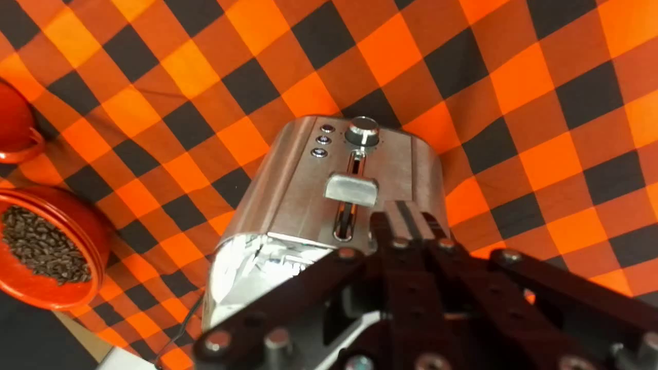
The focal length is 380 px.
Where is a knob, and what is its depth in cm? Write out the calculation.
Position in the image: (363, 131)
Edges: (345, 132), (379, 132)
Size in the image = 379 - 345 = 34 px
True size ≈ 2.5 cm
Distance from the camera = focal length * true size / size in the image = 380 * 2.5 / 34 = 27.9 cm
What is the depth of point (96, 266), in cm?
41.6
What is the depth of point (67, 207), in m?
0.41
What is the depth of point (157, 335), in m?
0.57
